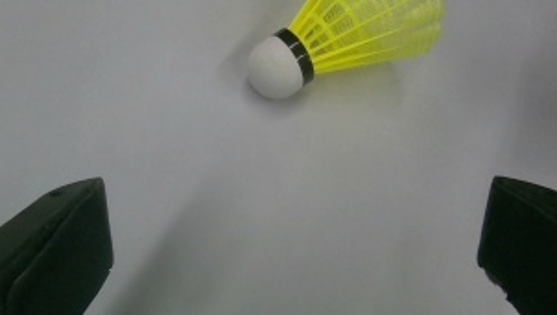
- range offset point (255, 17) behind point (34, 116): 57 mm
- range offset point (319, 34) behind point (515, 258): 100 mm
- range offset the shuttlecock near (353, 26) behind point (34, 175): 31 mm
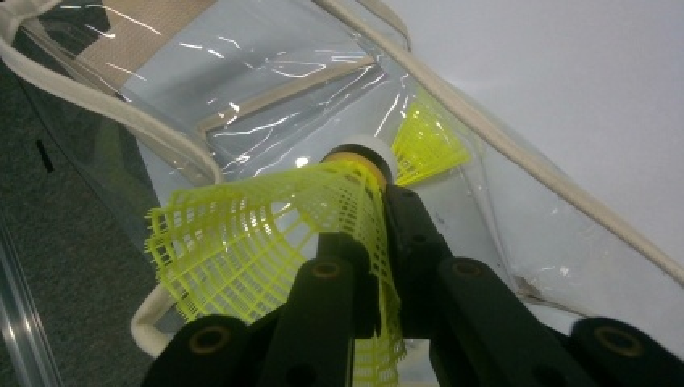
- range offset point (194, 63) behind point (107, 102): 150 mm
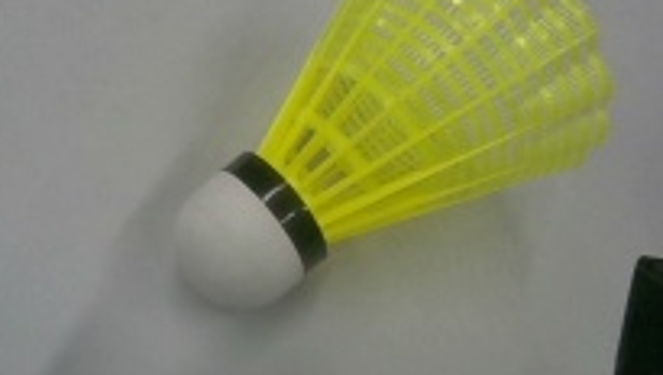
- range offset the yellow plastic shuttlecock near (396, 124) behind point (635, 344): 48 mm
